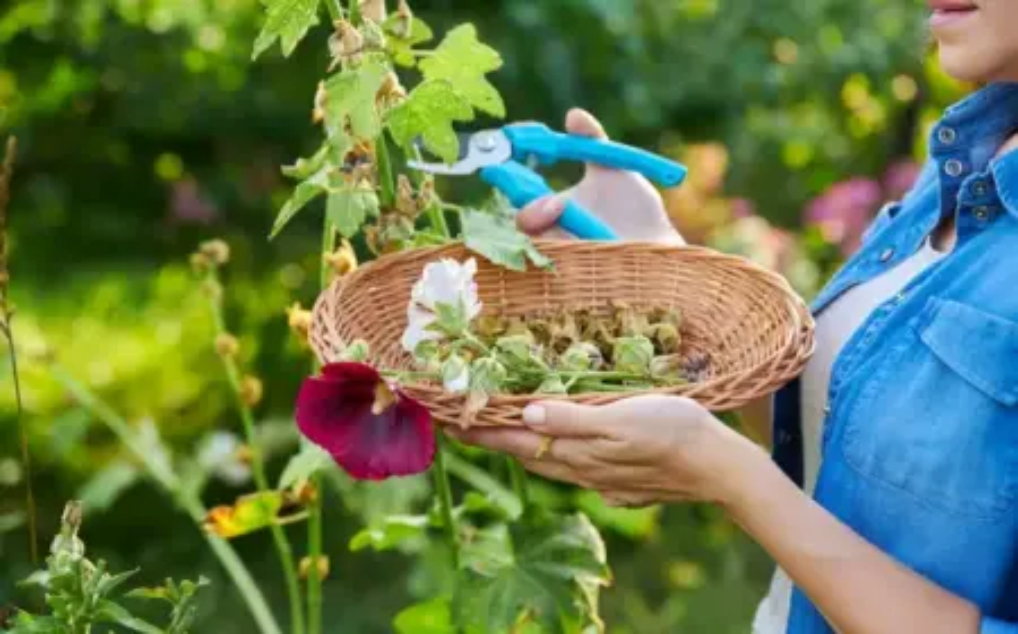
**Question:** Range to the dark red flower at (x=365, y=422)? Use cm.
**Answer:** 144.0 cm.

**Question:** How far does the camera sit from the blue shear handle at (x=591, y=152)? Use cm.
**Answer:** 171.2 cm.

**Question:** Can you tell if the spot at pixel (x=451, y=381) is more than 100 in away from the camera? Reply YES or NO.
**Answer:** NO.

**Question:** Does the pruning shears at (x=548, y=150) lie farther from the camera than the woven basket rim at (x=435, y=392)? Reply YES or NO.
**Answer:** YES.

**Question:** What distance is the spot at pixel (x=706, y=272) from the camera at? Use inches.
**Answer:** 64.1 in.

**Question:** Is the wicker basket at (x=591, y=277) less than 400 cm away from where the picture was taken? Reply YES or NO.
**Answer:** YES.

